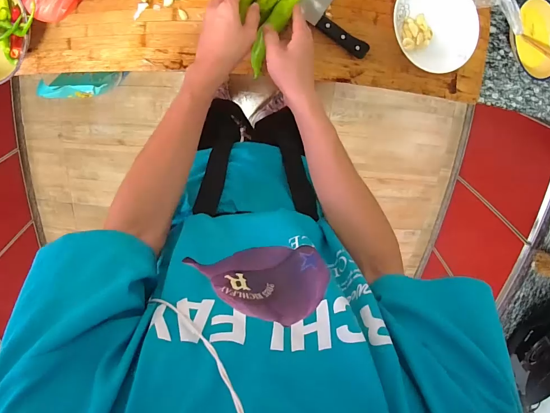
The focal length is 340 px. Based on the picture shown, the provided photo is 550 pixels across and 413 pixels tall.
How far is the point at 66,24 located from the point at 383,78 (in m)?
0.59

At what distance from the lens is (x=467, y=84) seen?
1.882 feet

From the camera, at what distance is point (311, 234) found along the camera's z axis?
0.41m

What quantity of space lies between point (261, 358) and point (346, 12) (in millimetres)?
527

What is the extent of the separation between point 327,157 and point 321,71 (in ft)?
0.72

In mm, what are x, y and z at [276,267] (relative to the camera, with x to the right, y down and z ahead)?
(2, 60, 337)

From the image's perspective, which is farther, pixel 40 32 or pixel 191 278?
pixel 40 32

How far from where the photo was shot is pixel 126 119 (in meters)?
1.34

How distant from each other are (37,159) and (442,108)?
6.046 feet

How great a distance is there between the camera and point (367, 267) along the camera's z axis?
1.286 ft

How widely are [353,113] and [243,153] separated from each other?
92.1 cm

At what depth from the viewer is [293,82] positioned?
0.41m

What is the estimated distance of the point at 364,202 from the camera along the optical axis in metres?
0.41

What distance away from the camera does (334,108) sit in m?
1.34

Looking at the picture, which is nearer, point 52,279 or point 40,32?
point 52,279

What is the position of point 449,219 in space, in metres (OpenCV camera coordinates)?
(0.805, 0.074, 1.443)

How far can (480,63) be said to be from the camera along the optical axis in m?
0.56

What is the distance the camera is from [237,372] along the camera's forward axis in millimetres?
220

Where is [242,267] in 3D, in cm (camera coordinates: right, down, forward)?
(-3.1, 6.0, 33.1)

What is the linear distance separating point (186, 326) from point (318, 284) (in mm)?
120
